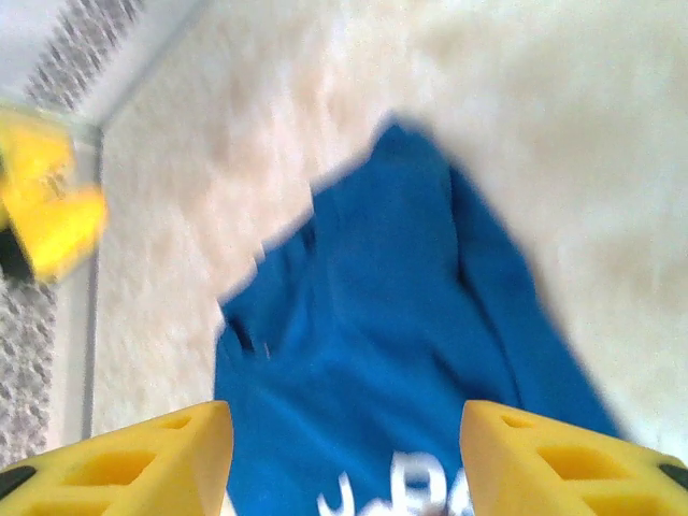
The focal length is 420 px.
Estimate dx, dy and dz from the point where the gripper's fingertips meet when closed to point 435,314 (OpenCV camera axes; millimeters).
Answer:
(44, -10, 115)

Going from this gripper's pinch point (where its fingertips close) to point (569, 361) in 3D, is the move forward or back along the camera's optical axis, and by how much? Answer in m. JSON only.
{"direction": "forward", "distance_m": 0.093}

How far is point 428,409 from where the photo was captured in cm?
21.2

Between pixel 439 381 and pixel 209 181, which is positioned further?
pixel 209 181

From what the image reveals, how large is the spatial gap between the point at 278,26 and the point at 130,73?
38.4 centimetres

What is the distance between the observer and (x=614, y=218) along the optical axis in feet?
0.616

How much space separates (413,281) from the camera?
212mm

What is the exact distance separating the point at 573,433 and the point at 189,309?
41.3 centimetres

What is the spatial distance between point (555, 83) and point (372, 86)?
0.127m

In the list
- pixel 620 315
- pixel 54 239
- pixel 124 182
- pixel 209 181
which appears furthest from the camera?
pixel 124 182

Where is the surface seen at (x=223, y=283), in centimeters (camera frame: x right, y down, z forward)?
(-11.4, 1.9, 39.8)

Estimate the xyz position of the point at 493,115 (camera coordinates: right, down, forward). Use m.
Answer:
(0.083, -0.081, 0.233)

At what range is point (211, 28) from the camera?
481mm

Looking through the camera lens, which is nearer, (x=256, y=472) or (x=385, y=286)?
(x=385, y=286)

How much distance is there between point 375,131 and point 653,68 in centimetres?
15.6

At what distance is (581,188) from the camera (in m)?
0.199

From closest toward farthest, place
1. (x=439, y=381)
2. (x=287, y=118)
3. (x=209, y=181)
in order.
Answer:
(x=439, y=381) < (x=287, y=118) < (x=209, y=181)

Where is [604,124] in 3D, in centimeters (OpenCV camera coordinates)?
(12.1, -6.4, 19.5)

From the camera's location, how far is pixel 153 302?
1.627 feet

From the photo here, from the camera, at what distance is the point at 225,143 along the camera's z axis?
428mm

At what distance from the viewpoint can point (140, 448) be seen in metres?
0.070

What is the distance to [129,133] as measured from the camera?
0.620 meters

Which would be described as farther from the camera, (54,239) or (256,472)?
(256,472)

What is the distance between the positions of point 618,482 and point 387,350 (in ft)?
0.555

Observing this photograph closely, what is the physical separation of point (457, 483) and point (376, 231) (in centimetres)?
13.2

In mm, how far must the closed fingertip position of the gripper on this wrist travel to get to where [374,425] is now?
155

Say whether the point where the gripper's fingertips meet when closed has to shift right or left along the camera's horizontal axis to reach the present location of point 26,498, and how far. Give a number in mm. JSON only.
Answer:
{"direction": "left", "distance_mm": 44}
